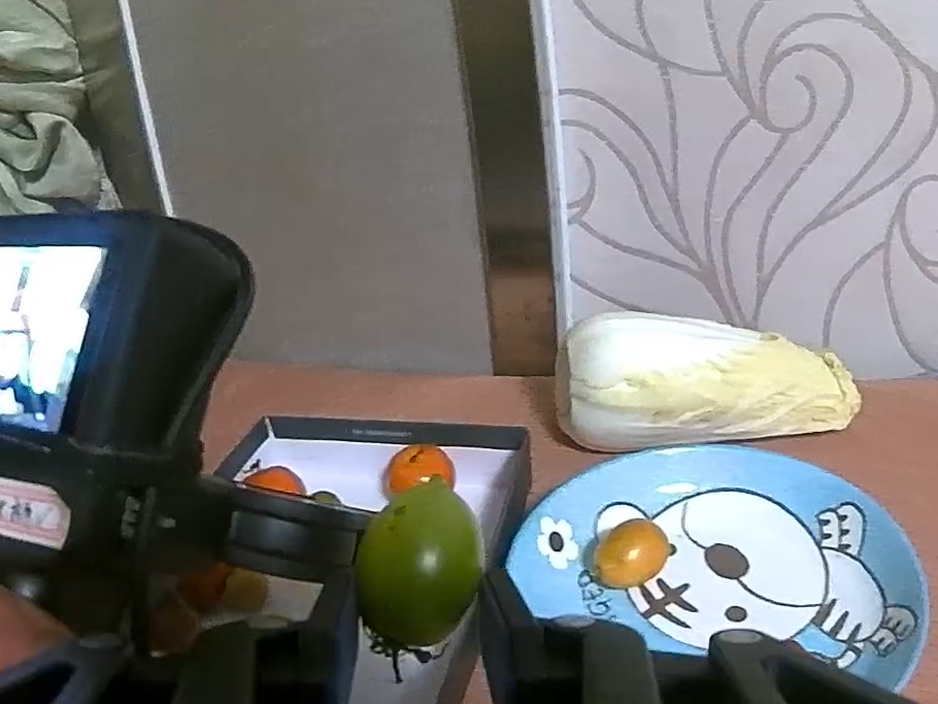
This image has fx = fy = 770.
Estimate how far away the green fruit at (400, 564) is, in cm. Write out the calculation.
Real span: about 2.4 cm
Endpoints: (356, 564), (482, 564)
Apparent span = 482 - 356 = 126 px
Distance from the camera = focal length * real span / apparent span = 770 * 2.4 / 126 = 14.7 cm
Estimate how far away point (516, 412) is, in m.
0.515
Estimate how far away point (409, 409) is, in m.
0.539
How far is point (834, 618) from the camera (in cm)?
31.5
